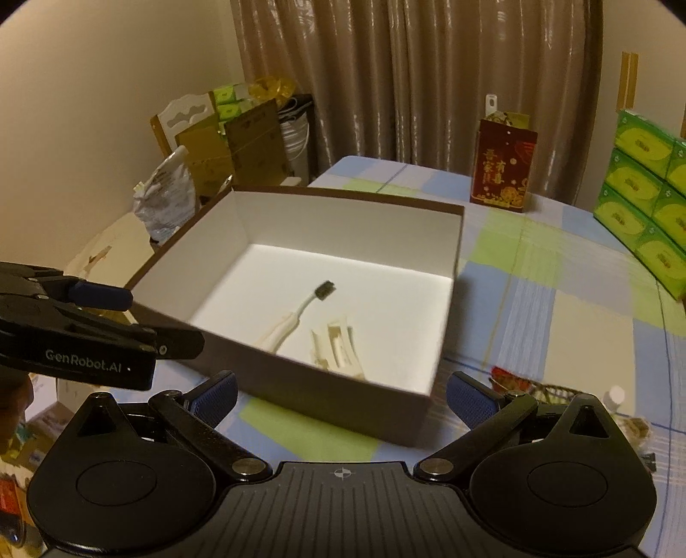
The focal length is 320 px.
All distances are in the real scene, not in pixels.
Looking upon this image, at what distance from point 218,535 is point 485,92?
151.0 centimetres

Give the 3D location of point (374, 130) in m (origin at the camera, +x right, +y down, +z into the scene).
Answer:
(0.160, -0.776, 1.352)

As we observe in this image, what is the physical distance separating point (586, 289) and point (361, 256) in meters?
0.346

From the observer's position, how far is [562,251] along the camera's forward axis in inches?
16.93

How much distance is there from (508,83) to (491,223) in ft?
3.228

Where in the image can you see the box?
[455,275]

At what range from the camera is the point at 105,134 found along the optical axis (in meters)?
1.042

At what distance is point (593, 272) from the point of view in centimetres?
39.2

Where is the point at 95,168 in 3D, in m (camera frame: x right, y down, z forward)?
(-1.136, -0.593, 1.077)

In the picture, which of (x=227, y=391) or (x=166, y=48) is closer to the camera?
(x=227, y=391)

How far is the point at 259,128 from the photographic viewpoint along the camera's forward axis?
42.63 inches

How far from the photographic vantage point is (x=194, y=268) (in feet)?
1.325

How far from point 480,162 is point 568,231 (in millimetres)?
207

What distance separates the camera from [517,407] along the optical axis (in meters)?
0.079

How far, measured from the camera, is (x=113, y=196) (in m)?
1.225

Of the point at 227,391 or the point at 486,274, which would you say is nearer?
the point at 227,391

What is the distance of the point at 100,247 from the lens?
1.147 m

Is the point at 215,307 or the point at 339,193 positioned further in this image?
the point at 215,307
